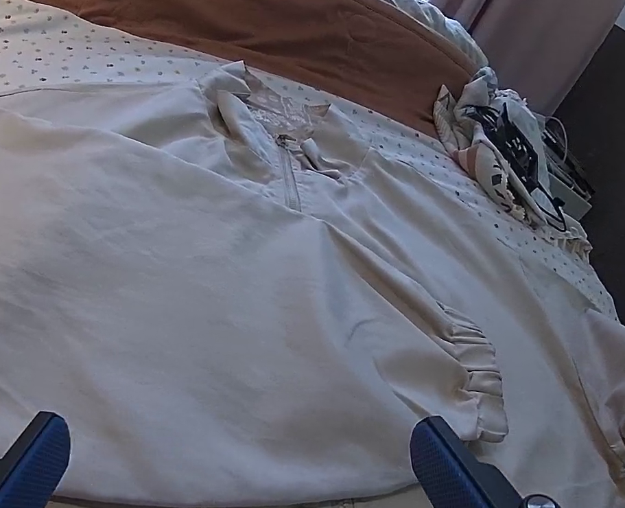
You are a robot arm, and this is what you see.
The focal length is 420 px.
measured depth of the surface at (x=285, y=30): 22.0 inches
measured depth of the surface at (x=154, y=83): 14.2 inches
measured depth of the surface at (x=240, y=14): 20.6 inches
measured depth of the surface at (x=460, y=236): 16.2 inches
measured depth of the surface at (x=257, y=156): 13.4 inches
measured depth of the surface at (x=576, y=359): 15.2 inches
